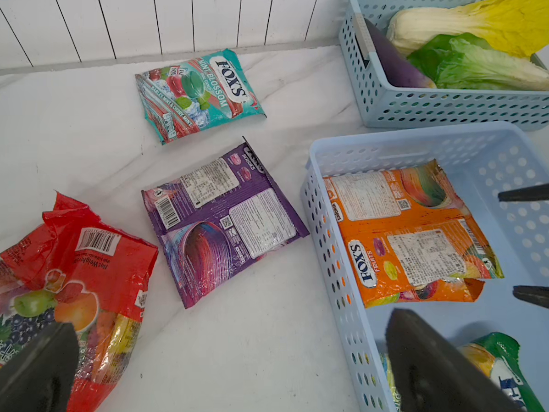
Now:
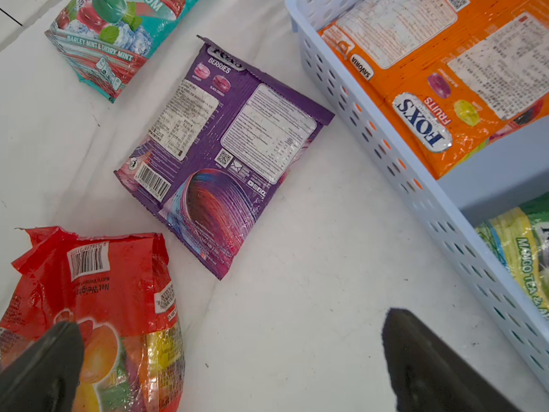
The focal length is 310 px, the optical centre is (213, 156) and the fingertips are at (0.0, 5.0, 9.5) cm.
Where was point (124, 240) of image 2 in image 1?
[134, 240]
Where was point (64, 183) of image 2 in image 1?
[94, 180]
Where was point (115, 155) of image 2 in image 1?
[145, 180]
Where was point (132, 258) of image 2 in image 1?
[134, 255]
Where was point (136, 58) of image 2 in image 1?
[194, 126]
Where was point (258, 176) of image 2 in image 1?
[244, 247]
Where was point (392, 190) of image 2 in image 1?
[329, 304]
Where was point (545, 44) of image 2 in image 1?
[447, 251]
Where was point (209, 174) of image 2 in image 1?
[211, 228]
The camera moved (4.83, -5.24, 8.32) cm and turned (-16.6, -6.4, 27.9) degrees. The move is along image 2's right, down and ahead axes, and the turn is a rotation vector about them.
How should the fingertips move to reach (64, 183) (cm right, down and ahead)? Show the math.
In image 1: (94, 180)
Lens distortion: small
With the camera's turn undone = (94, 180) rotated by (16.6, 6.4, -27.9) degrees = (134, 137)
Parallax in x = 134 - 64 = 70 px
Pixels from centre = 134 - 213 = -79 px
Depth = (focal length * move right - pixels from centre * move ahead) / parallax = (310 * 4.83 - (-79) * 8.32) / 70 = (1497.3 - (-657.28)) / 70 = 2154.58 / 70 = 30.8 cm
Right of the camera: about -14.9 cm
Down from the camera: about 2.5 cm
From the fingertips = (right, down, depth) - fingertips = (-14.9, 2.5, 30.8) - (0.0, 5.0, 9.5) = (-14.9, -2.5, 21.3) cm
Would closing now pinch that exact spot? no
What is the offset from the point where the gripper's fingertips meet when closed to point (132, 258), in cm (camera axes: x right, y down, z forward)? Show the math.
In image 1: (134, 255)
Lens distortion: small
With the camera's turn undone = (134, 255) rotated by (16.6, 6.4, -27.9) degrees = (203, 180)
Parallax in y = 180 - 258 = -78 px
Pixels from centre = 180 - 156 = 24 px
Depth = (focal length * move down - pixels from centre * move ahead) / parallax = (310 * (-5.24) - 24 * 8.32) / (-78) = (-1624.4 - 199.68) / (-78) = -1824.08 / (-78) = 23.4 cm
Right of the camera: about -6.1 cm
Down from the camera: about 7.2 cm
From the fingertips = (right, down, depth) - fingertips = (-6.1, 7.2, 23.4) - (0.0, 5.0, 9.5) = (-6.1, 2.2, 13.9) cm
Would closing now pinch that exact spot? no
